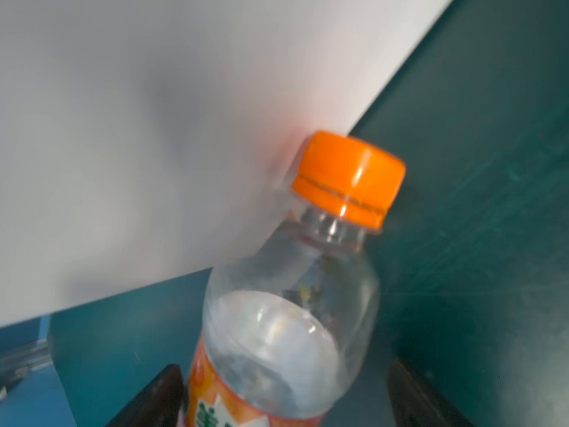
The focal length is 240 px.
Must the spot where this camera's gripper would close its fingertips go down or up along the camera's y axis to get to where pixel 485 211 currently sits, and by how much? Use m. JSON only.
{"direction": "up", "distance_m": 0.057}

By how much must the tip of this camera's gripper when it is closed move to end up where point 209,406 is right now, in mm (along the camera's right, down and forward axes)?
(-23, 2, -18)

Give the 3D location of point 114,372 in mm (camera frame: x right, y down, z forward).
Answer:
(-188, 164, 254)

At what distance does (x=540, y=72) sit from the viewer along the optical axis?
7.3cm

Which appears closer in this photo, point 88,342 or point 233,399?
point 233,399

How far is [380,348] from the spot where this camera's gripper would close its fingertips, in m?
0.043

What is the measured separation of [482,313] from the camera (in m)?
0.081

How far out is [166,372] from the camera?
8.0 cm

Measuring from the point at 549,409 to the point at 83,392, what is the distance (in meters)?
0.481

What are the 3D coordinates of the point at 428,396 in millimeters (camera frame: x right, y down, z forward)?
(42, 50, 67)

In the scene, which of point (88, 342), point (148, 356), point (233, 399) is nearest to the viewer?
point (233, 399)

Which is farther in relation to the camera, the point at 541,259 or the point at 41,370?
the point at 41,370

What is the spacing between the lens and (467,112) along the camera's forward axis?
8.3cm

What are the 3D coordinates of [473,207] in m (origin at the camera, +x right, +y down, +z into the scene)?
(0.065, -0.002, 0.082)

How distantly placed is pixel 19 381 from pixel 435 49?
638mm

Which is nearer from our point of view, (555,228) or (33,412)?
(555,228)

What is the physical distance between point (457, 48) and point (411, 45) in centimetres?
1.4

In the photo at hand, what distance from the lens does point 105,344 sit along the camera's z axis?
261mm

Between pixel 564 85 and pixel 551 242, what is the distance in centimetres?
4.2

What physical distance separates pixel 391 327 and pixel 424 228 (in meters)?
0.040

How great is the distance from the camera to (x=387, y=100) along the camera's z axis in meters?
0.095

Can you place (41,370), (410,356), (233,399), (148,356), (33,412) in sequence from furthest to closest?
(41,370)
(33,412)
(148,356)
(410,356)
(233,399)

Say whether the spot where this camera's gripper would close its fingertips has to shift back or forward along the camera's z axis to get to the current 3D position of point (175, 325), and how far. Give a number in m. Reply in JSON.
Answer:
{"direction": "forward", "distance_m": 0.089}

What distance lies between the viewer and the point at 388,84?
9.5 cm

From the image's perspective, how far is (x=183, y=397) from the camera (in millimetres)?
83

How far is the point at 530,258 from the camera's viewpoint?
0.244ft

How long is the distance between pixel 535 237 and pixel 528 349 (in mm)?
33
